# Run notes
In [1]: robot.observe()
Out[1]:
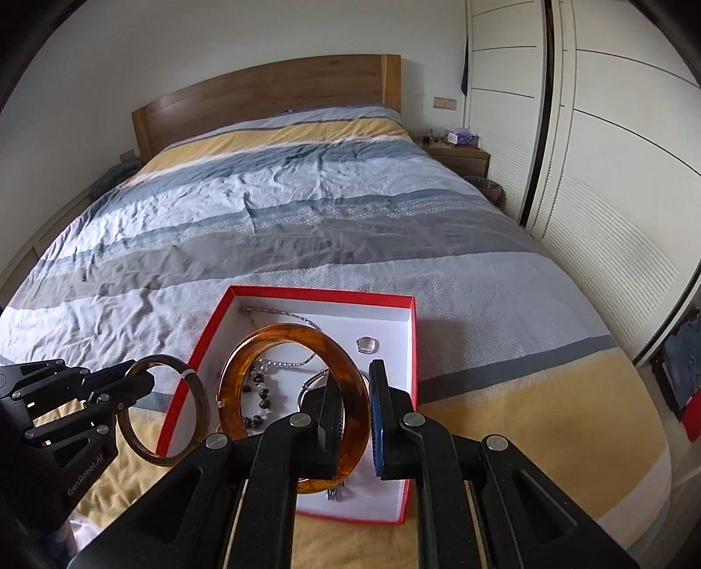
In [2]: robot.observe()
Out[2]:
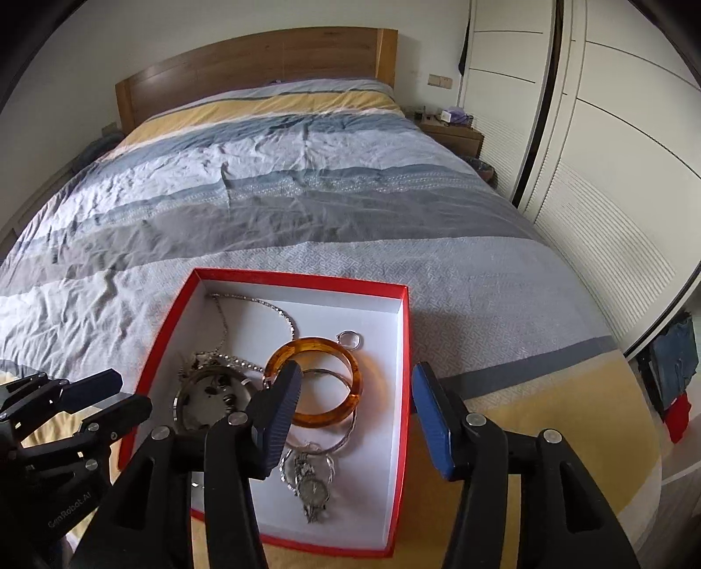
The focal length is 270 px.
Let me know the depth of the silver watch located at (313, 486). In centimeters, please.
15.4 cm
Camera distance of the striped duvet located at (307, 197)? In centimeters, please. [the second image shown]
39.2 cm
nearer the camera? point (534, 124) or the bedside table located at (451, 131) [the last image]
point (534, 124)
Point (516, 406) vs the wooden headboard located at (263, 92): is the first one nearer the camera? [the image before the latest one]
yes
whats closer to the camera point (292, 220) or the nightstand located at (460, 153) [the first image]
point (292, 220)
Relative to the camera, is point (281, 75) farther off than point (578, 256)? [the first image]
yes
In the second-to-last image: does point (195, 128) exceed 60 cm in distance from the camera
yes
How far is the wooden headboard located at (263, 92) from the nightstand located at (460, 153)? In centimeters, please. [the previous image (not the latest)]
125.9 cm
